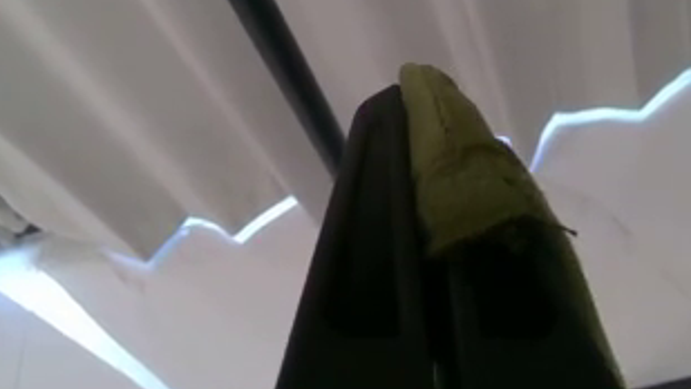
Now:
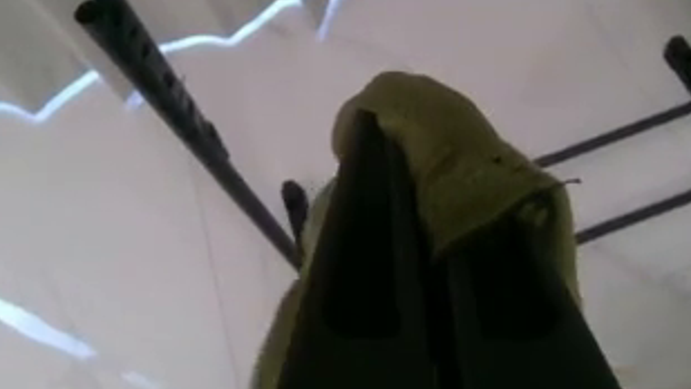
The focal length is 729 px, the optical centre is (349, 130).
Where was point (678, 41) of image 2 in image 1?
out of view
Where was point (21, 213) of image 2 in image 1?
[213, 336]
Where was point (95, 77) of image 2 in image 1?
[293, 203]
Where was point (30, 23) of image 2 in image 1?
[240, 151]
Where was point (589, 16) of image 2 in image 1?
out of view
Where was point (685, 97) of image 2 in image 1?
out of view
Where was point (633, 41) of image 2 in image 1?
out of view
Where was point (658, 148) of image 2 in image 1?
out of view
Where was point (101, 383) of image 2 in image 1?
out of view
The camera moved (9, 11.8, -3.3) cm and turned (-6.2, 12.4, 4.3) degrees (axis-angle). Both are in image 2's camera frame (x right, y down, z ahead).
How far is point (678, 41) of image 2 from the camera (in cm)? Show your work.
Same point in image 1: out of view, so can't triangulate
Depth by eye ~ 125.0 cm
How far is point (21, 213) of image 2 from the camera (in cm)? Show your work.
Same point in image 1: (213, 336)
Lens distortion: small
Without the rotation = (213, 336) rotated by (6.2, -12.4, -4.3) degrees = (60, 279)
Shift in y = 279 - 213 = 66 px
Pixels from centre = 279 - 130 = 149 px
Depth = (focal length * move down - pixels from centre * move ahead) / shift = (729 * 11.8 - 149 * (-3.3)) / 66 = (8602.2 - (-491.7)) / 66 = 9093.9 / 66 = 137.8 cm
